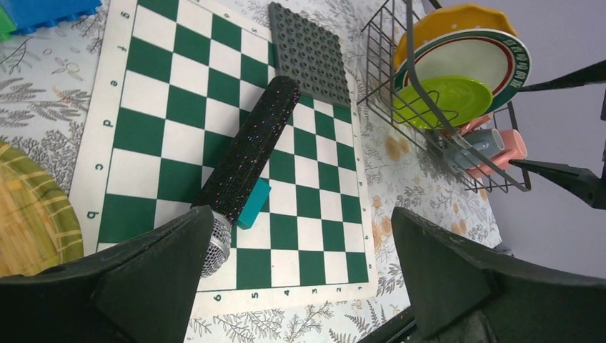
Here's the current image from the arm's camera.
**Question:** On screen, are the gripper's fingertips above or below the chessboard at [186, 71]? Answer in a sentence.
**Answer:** In the photo, the gripper's fingertips are below the chessboard at [186, 71].

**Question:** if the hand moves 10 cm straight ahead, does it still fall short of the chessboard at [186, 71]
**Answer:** Yes.

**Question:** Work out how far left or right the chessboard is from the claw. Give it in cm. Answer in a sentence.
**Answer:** Centering the tool tip on the chessboard calls for a sideways translation of 11.5 cm to the left.

